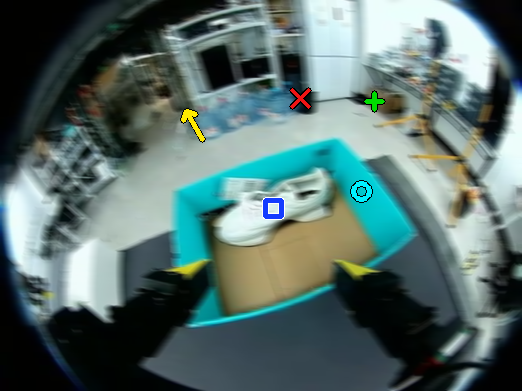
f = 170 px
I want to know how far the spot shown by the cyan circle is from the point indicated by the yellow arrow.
2.86 meters

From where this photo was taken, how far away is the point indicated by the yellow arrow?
2.24 meters

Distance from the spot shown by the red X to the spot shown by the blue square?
2.26 meters

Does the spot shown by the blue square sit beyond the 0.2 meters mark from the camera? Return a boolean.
True

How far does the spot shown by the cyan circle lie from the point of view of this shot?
0.35 meters

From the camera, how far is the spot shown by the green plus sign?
2.11 meters

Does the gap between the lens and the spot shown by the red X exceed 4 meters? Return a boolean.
False

